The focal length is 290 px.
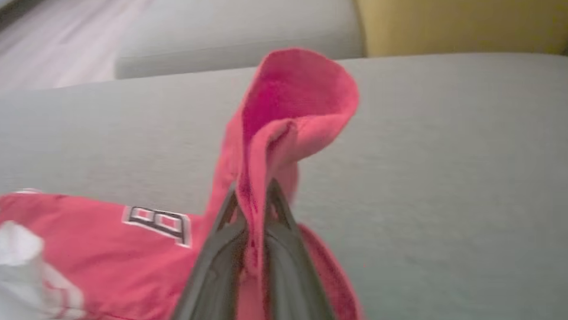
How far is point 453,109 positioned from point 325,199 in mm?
183

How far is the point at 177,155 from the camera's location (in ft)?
1.029

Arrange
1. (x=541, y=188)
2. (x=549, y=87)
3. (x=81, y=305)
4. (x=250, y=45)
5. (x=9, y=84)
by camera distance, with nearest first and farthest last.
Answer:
(x=81, y=305)
(x=541, y=188)
(x=549, y=87)
(x=250, y=45)
(x=9, y=84)

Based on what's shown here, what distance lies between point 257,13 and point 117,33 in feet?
4.442

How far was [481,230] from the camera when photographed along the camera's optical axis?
239mm

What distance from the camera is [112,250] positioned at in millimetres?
222

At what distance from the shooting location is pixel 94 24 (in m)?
1.698

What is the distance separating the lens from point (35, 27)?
1843 mm

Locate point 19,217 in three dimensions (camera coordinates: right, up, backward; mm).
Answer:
(-245, -53, -239)

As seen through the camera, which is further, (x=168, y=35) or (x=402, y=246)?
(x=168, y=35)

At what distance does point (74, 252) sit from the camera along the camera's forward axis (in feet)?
0.712

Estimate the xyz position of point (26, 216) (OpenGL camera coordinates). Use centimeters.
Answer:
(-23.9, -5.3, -24.0)

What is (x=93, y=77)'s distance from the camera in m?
1.247

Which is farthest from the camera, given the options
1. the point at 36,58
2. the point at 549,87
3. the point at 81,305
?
the point at 36,58

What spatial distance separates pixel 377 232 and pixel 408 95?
0.187 m

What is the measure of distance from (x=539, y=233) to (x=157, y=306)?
0.955 feet

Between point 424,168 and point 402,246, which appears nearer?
point 402,246

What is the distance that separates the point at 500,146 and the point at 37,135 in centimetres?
56.6

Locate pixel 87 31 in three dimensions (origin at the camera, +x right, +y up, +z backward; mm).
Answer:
(-1188, 783, -1634)

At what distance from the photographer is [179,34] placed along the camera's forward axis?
0.610m

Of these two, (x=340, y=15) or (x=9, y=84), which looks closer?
(x=340, y=15)

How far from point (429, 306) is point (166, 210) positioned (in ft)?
0.745

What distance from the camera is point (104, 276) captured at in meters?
0.210
